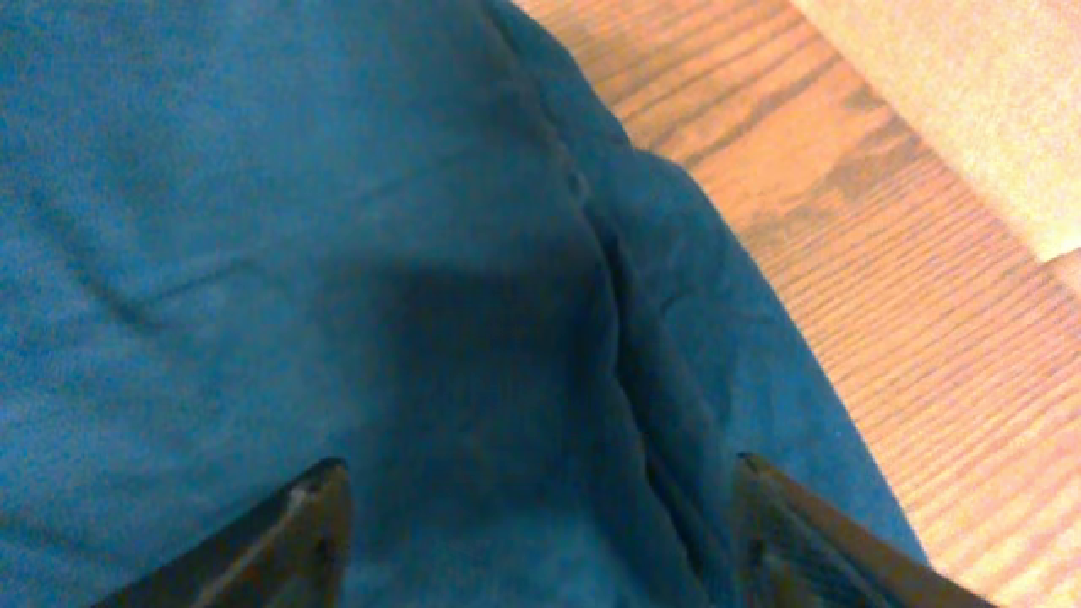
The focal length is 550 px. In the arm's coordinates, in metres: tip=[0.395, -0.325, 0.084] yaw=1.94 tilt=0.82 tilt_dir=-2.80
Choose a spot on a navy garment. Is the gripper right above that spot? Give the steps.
Navy garment: at (358, 259)
Spot straight below the gripper: (528, 510)
Gap right in the picture: about -0.047 m
Gap up in the picture: about 0.061 m
Picture right, in the arm's axes = (cos(yaw), sin(yaw)) = (cos(1.94), sin(1.94)) = (-0.361, 0.933)
Picture up, in the arm's axes = (-sin(yaw), cos(yaw)) = (-0.933, -0.361)
Move = gap right * picture right + gap up * picture up = -0.047 * (-0.361, 0.933) + 0.061 * (-0.933, -0.361) = (-0.040, -0.066) m
New position = tip + move = (0.395, -0.325) + (-0.040, -0.066) = (0.355, -0.391) m
Distance to move = sqrt((-0.040)^2 + (-0.066)^2) = 0.077 m
Lined up (within 0.02 m)? 0.077 >= 0.02, so no
